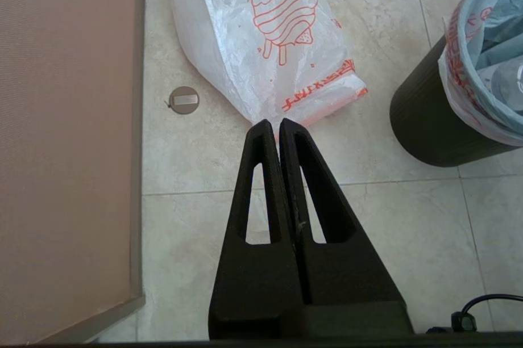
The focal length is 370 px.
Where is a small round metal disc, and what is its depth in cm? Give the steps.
Location: (183, 97)
Edge pixels: (169, 100), (198, 100)
Size in pixels = 198 − 169 = 29 px
Actual size ≈ 5.7 cm
Distance from the camera = focal length × actual size ÷ size in pixels = 370 × 5.7 ÷ 29 = 72.7 cm
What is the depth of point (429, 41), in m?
0.814
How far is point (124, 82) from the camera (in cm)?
61.8
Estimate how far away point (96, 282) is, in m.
0.463
